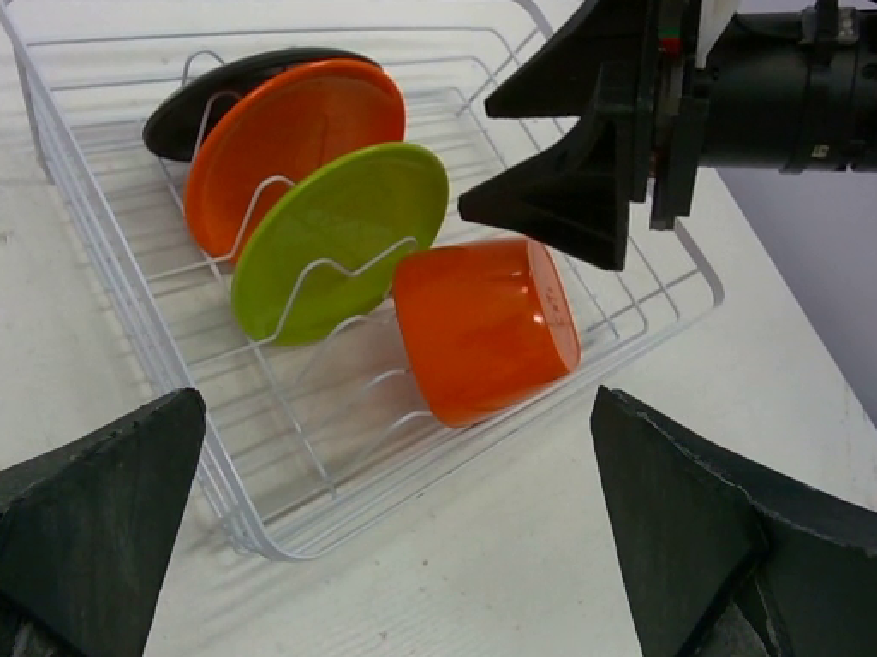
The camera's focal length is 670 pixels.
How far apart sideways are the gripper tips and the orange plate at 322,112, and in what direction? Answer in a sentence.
With respect to the gripper tips, the lateral displacement of the orange plate at 322,112 is 49 millimetres left.
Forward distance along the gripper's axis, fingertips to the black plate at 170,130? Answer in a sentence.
In the pointing direction, the distance still to close between the jaws and the black plate at 170,130 is 245 millimetres.
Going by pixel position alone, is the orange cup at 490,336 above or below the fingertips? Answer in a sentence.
In the frame, the orange cup at 490,336 is above the fingertips.
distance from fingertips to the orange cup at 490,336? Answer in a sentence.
The straight-line distance between the gripper tips and the orange cup at 490,336 is 215 millimetres.
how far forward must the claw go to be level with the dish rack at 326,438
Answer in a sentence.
Depth-wise, along the approach, the dish rack lies in front of the fingers by 143 millimetres.
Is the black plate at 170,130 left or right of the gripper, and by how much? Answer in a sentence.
The left/right displacement of the black plate at 170,130 relative to the tool tip is 132 millimetres left.
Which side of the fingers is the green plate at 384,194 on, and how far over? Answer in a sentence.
The left/right gap between the gripper fingers and the green plate at 384,194 measures 14 millimetres left.
